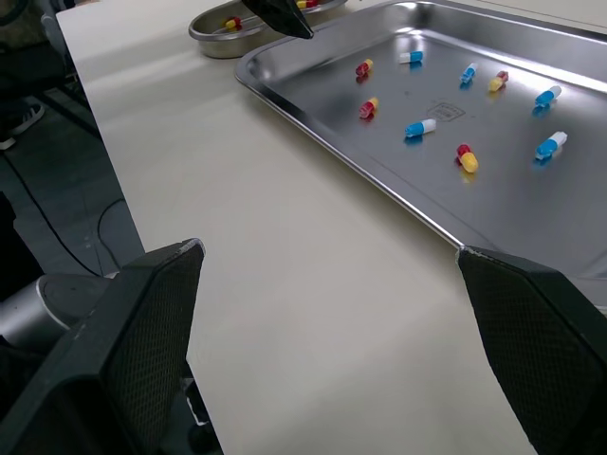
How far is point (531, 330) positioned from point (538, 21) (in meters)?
0.306

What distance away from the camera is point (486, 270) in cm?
8.7

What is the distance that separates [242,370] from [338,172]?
126 millimetres

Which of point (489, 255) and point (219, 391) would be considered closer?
point (489, 255)

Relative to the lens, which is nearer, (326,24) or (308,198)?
(308,198)

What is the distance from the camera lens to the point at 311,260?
178 millimetres

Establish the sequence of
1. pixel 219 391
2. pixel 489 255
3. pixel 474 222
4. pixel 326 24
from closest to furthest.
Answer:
pixel 489 255 < pixel 219 391 < pixel 474 222 < pixel 326 24

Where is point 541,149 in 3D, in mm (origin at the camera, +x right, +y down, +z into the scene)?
(131, -45, 202)

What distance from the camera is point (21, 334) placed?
308 mm

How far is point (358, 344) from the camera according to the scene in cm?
14.4

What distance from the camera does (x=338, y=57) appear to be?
1.102 feet

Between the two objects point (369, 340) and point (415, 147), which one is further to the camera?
point (415, 147)

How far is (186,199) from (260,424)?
0.463 feet

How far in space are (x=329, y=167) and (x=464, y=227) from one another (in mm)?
98

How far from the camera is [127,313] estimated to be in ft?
0.207

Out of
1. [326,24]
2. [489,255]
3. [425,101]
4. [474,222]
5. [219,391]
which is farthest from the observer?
[326,24]

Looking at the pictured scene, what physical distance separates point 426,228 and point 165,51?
0.385m

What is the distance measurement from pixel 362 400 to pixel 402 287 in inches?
2.02

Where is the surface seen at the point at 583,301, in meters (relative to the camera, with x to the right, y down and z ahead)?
(0.051, 0.013, 0.067)

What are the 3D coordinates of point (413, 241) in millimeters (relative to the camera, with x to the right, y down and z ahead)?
(52, 5, 176)

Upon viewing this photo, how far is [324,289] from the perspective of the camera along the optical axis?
165 mm

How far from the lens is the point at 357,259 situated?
0.571 ft

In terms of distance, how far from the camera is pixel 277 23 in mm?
293
